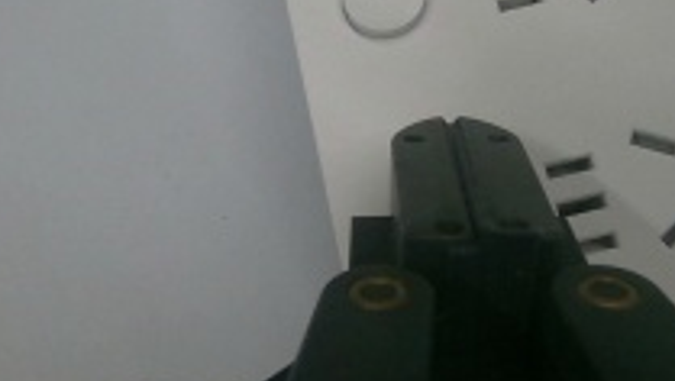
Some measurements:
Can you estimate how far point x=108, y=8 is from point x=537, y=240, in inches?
About 4.8 in

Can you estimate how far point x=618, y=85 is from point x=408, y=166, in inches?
About 1.8 in

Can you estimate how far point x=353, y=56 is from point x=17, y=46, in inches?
About 3.4 in

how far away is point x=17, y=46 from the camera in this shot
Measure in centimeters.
About 15.9 cm

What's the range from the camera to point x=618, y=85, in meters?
About 0.108 m

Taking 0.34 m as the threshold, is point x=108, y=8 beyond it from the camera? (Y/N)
N

